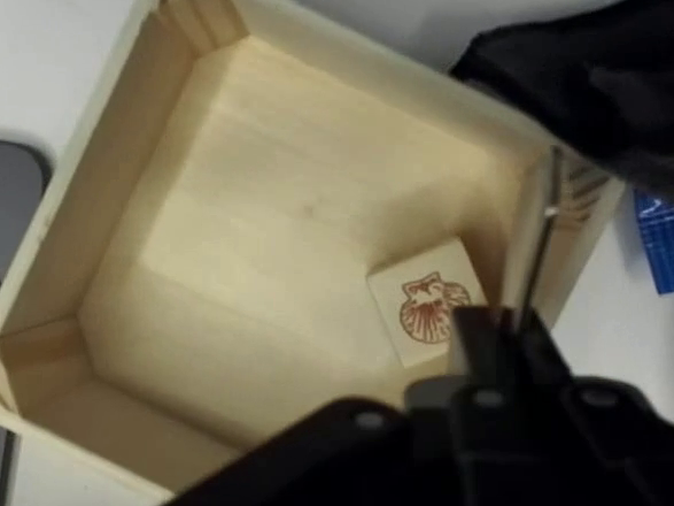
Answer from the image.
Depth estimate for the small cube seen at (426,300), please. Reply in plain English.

Along the camera's viewing axis, the small cube seen at (426,300) is 24.3 centimeters out.

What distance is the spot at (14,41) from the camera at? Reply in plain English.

In camera coordinates, the spot at (14,41) has a depth of 27.4 centimeters.

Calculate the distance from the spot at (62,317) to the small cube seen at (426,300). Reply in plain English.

A string stretched from the spot at (62,317) to the small cube seen at (426,300) would measure 11.3 centimeters.

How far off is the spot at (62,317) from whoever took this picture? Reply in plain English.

The spot at (62,317) appears at a camera distance of 26.2 centimeters.

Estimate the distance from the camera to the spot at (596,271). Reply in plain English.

The depth at the spot at (596,271) is 26.9 centimeters.

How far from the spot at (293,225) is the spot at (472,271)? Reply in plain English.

The spot at (472,271) and the spot at (293,225) are 6.2 centimeters apart.

